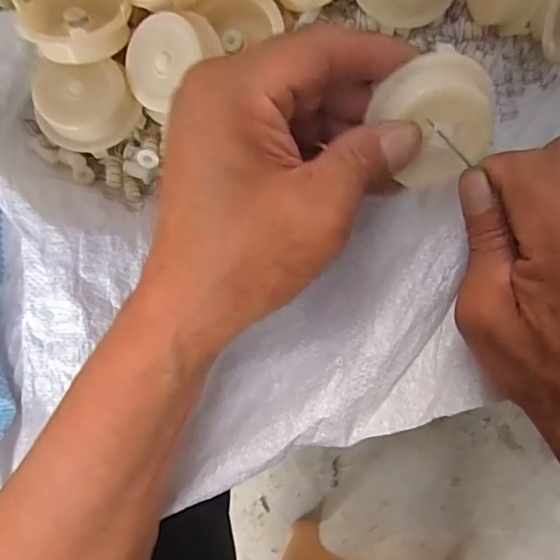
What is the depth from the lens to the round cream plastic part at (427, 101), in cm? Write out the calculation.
Opposite edges: (366, 122), (478, 62)
Real span parallel to the image plane ≈ 5.4 cm
Span in pixels = √((478 - 366)² + (122 - 62)²) = 127 px
Focal length ≈ 500 px
Depth = focal length × real span / span in pixels = 500 × 5.4 / 127 = 21.3 cm
